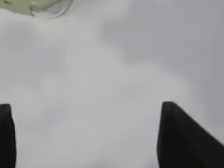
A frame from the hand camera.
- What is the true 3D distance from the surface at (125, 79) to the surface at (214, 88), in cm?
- Around 8.3 cm.
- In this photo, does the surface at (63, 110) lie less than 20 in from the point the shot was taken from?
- Yes.
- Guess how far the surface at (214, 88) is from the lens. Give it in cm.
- Around 33.7 cm.
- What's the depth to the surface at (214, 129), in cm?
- Around 32.7 cm.
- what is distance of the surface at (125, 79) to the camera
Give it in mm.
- Around 351 mm.
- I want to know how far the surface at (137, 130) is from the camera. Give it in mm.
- Around 334 mm.
